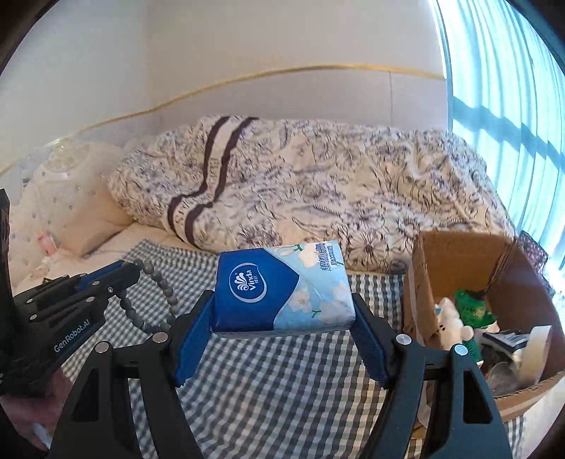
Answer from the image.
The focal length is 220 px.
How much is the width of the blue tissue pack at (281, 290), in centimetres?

7.0cm.

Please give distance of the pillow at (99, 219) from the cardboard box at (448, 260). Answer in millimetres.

1190mm.

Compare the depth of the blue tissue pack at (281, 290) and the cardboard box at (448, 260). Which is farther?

The cardboard box.

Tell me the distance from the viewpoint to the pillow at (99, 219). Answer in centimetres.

72.0cm.

